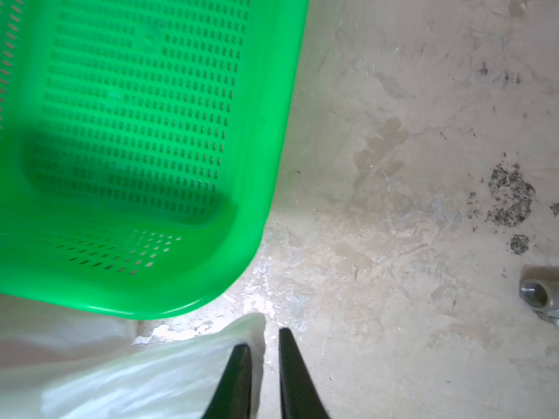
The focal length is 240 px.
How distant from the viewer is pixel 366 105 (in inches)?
9.07

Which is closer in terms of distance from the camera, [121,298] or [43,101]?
[121,298]

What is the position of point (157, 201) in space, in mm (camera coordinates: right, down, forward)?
(-113, -7, 210)

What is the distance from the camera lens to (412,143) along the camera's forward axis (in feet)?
0.769

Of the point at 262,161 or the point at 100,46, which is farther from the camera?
the point at 100,46

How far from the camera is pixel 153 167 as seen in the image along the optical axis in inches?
8.23

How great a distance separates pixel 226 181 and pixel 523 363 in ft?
1.080

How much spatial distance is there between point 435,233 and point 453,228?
0.060 ft

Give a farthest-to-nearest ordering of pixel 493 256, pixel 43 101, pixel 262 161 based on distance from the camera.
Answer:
1. pixel 493 256
2. pixel 43 101
3. pixel 262 161

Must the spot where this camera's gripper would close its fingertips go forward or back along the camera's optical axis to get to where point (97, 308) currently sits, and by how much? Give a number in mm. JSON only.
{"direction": "forward", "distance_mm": 23}

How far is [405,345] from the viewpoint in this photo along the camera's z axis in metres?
0.233

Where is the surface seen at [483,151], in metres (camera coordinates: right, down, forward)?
(0.196, -0.053, 0.241)

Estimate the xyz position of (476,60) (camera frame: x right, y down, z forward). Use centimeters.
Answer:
(19.0, -13.5, 24.1)

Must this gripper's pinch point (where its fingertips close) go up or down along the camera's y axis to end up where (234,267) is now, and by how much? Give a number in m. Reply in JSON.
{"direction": "up", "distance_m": 0.022}

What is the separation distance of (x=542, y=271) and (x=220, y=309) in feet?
1.022

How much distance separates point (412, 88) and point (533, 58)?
4.91 inches

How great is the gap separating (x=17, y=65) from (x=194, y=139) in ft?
0.511

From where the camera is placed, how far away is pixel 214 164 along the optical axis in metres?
0.214

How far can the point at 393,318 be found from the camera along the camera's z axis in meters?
0.232

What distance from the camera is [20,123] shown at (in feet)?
0.622

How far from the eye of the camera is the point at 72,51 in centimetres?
20.2

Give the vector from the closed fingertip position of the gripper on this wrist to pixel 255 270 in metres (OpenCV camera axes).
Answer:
(-0.017, 0.003, 0.125)

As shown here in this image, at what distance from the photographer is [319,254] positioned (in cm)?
22.6

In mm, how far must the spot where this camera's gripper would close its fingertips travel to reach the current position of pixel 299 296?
134

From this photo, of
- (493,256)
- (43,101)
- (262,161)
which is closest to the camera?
(262,161)

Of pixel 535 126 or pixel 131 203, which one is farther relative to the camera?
pixel 535 126

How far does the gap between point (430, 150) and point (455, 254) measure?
0.096 metres
